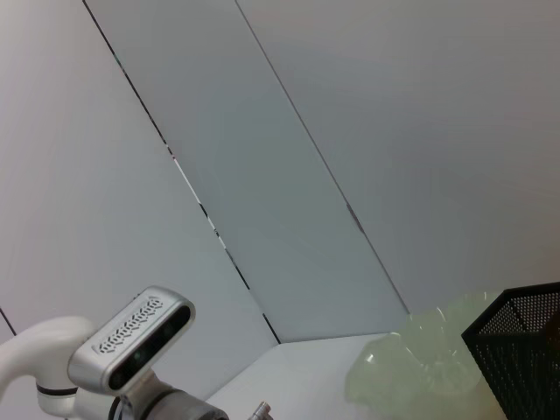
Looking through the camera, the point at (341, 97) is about six hundred eighty-eight millimetres away.
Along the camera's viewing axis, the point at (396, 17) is five hundred eighty-four millimetres out.
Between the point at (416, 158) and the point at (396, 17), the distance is one hundred sixty-four millimetres.
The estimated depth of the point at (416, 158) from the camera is six hundred forty-four millimetres.
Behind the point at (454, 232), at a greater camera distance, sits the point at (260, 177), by two hundred forty-six millimetres.
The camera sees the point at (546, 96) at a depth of five hundred six millimetres.
